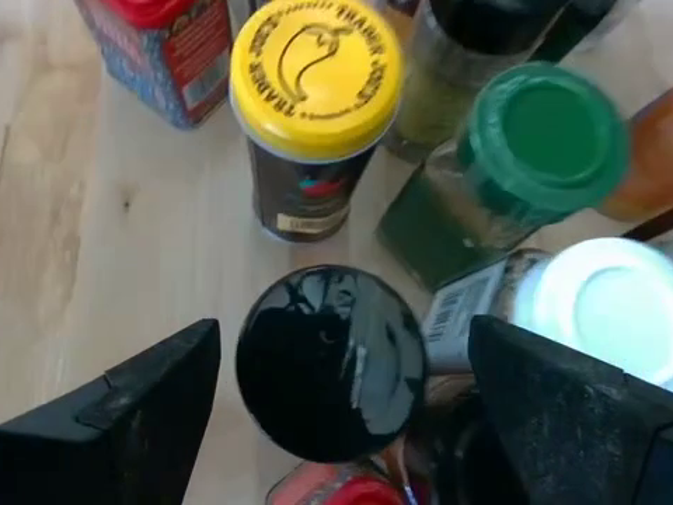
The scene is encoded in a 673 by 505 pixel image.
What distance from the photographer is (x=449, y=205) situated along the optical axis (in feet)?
0.502

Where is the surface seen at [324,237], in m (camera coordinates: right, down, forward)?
(-0.006, -0.007, 0.219)

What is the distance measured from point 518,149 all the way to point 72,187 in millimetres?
199

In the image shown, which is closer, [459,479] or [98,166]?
[459,479]

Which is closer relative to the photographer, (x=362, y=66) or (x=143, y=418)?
(x=143, y=418)

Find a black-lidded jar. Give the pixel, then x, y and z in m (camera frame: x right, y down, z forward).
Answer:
[328, 368], at (-0.002, 0.026, 0.103)

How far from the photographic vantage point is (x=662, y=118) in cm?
20.4

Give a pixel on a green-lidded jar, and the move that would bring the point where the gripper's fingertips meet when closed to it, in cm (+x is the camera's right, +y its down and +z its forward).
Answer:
(543,133), offset (5.5, -5.2, 1.7)

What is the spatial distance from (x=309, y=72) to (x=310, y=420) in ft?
0.287

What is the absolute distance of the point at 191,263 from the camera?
212 millimetres

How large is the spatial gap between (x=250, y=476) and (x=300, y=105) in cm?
15.8

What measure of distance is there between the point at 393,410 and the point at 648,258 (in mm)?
79

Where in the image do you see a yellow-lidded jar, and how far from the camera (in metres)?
(316,56), 0.122 metres

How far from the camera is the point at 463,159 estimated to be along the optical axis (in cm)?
14.2

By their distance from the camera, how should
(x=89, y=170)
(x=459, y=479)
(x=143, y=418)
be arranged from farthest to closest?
(x=89, y=170)
(x=459, y=479)
(x=143, y=418)

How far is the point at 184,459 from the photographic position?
0.267 feet

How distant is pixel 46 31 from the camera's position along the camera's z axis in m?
0.232

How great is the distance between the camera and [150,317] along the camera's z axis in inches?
8.01

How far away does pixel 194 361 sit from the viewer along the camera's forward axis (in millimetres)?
84

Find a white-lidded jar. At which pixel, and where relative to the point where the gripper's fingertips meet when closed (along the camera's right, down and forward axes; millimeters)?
[617, 309], offset (70, -6, 10)

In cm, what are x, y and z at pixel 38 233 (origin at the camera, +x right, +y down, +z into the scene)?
(-14.3, -0.9, 20.6)
